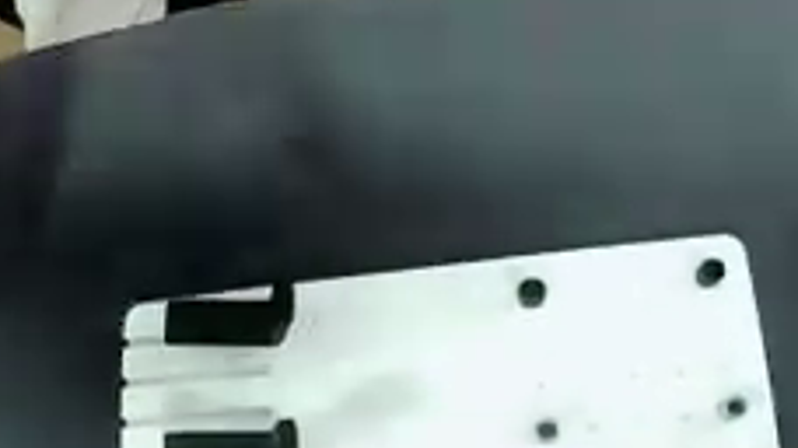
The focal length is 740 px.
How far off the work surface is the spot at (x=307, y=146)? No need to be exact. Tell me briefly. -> It's 0 cm up.
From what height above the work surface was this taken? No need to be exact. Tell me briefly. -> The camera is at 32 cm.
